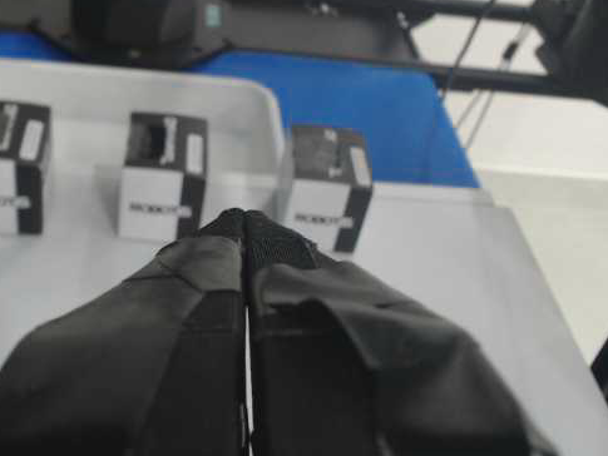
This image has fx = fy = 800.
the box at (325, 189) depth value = 46.3 cm
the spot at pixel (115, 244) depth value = 46.2 cm
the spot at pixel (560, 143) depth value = 208.7 cm
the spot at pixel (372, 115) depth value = 74.7 cm
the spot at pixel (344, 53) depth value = 82.6 cm
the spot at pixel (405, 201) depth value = 55.0 cm
